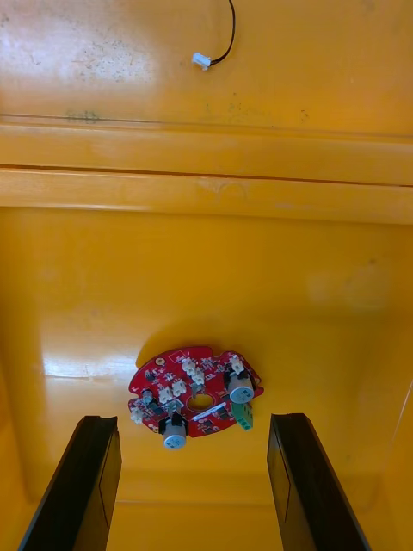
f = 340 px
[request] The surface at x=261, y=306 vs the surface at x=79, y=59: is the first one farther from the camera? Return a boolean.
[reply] True
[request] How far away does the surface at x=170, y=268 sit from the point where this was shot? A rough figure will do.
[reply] 21 centimetres.
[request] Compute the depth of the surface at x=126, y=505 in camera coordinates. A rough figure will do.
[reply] 29 centimetres.
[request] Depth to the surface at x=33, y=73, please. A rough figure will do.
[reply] 17 centimetres.
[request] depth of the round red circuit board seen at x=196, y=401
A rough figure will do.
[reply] 24 centimetres.
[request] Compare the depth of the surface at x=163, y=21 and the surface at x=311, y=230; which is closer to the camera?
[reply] The surface at x=163, y=21.
